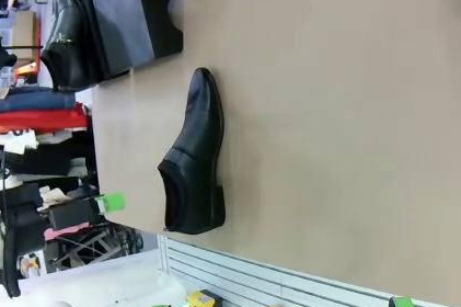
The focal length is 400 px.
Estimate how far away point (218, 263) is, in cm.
95.9
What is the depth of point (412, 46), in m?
0.393
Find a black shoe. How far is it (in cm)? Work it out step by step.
Position in the image: (195, 209)
Edges: (190, 81), (192, 234)
Size in pixels = sqrt((192 - 190)**2 + (234 - 81)**2) = 153 px
Actual size ~ 25.3 cm
Depth = focal length * actual size / size in pixels = 400 * 25.3 / 153 = 66.1 cm
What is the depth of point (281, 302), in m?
0.812
